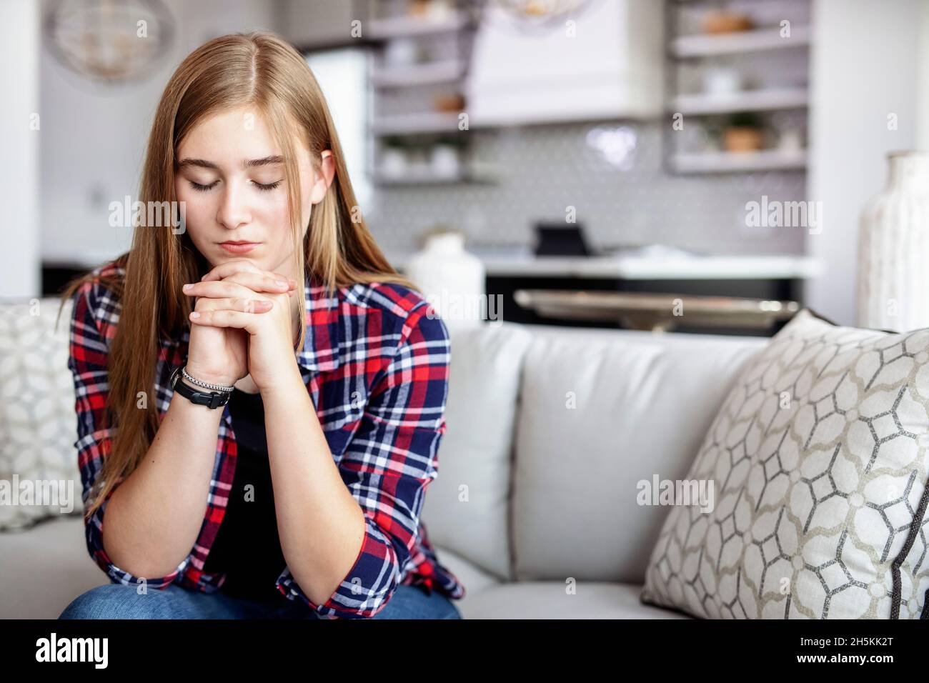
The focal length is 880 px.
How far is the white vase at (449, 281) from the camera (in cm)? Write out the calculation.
Endpoints: (424, 243), (484, 316)
Actual span ≈ 23.1 cm
Span in pixels = √((484 − 424)² + (316 − 243)²) = 94 px
Depth = focal length × actual span ÷ span in pixels = 880 × 23.1 ÷ 94 = 216.3 cm
